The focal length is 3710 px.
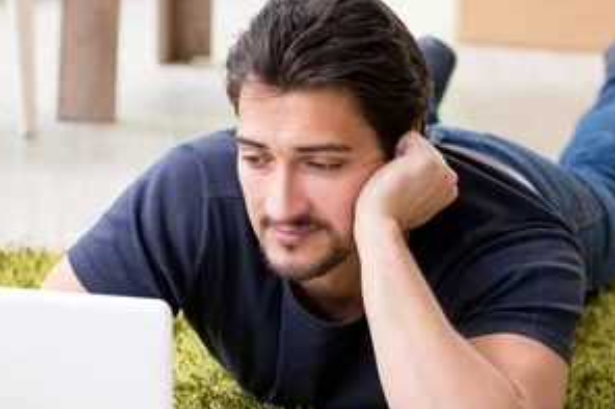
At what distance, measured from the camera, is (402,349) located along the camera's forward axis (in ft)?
9.71

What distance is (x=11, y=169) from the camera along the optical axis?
5.36 m

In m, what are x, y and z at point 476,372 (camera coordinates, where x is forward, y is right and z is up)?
(2.96, 0.14, -0.13)

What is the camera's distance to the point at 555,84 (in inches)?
259

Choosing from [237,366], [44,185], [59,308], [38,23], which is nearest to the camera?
[59,308]

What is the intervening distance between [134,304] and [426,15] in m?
4.95

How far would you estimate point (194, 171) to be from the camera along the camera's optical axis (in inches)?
126

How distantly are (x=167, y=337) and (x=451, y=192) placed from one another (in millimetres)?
436

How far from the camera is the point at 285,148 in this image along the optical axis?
2.91 m

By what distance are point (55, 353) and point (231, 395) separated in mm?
707

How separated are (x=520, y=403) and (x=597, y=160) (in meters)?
1.44

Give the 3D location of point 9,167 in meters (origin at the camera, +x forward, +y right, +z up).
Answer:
(5.38, -0.43, 0.05)

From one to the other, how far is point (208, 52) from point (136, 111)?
0.72 m

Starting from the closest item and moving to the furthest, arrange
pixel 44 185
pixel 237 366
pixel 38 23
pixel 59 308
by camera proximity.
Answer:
1. pixel 59 308
2. pixel 237 366
3. pixel 44 185
4. pixel 38 23

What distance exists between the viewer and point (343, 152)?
2982 millimetres

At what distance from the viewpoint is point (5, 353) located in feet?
9.33

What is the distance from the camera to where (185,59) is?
22.5ft

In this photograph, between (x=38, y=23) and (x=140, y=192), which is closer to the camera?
(x=140, y=192)

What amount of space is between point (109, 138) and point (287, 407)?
2.38m

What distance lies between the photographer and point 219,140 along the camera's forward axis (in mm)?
3249

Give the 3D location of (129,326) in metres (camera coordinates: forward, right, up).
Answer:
(2.76, -0.13, -0.09)

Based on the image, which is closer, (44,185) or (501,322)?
(501,322)

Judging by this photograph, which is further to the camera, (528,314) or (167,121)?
(167,121)
